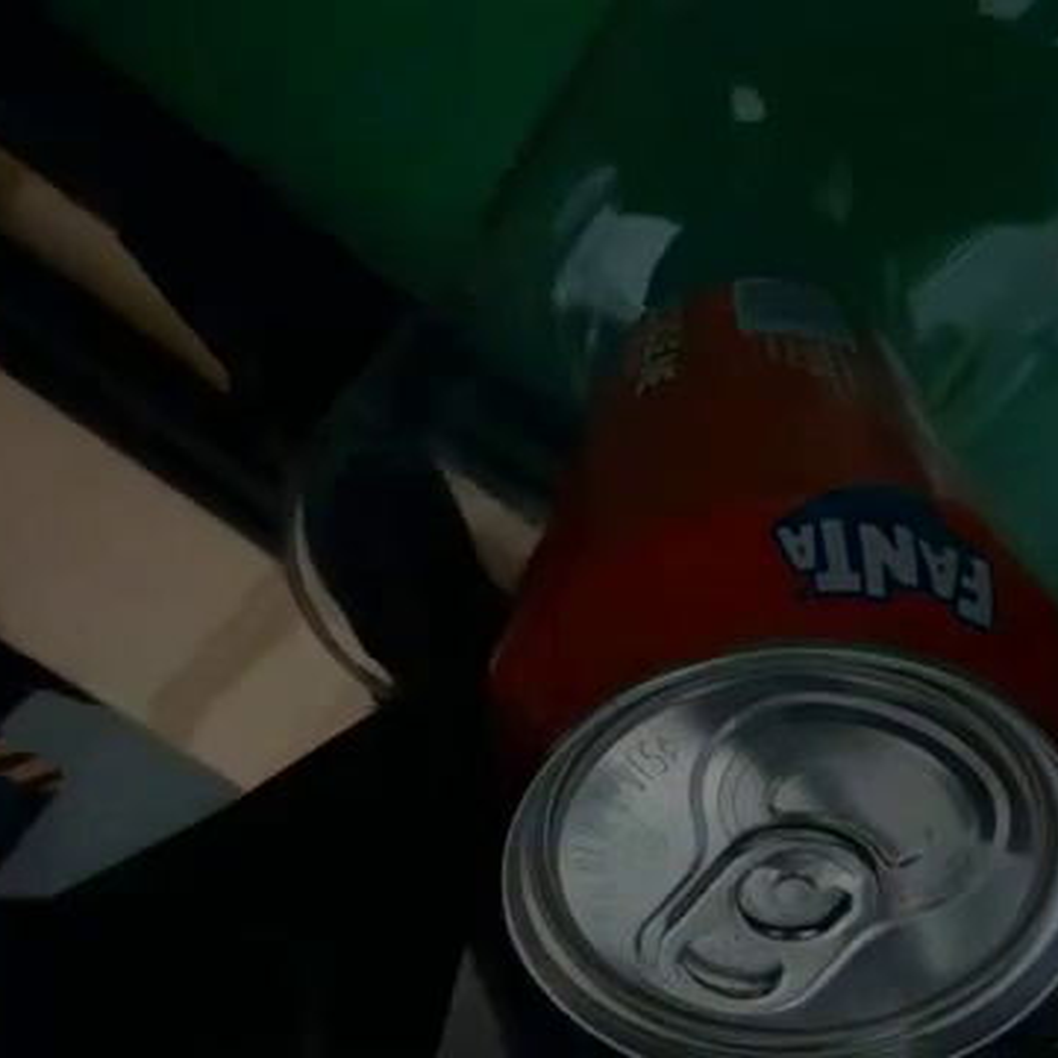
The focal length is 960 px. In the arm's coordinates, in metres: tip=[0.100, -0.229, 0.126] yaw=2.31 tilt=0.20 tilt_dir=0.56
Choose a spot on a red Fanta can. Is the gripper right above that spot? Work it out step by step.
Red Fanta can: at (797, 780)
Where the gripper would land: (759, 703)
Error right in the image ≈ 0.002 m
Error up in the image ≈ 0.012 m (as if seen from straight overhead; perspective puts the point's pixel below the landing spot)
Image right, in the arm's axes = (cos(yaw), sin(yaw)) = (cos(2.31), sin(2.31)) = (-0.674, 0.739)
Image up, in the arm's axes = (-sin(yaw), cos(yaw)) = (-0.739, -0.674)
Move = error right × image right + error up × image up = 0.002 × (-0.674, 0.739) + 0.012 × (-0.739, -0.674) = (-0.010, -0.007) m
New position = tip + move = (0.100, -0.229) + (-0.010, -0.007) = (0.090, -0.236) m
Length of the move = √((-0.010)² + (-0.007)²) = 0.012 m
Lined up (within 0.02 m)? 0.012 < 0.02, so yes
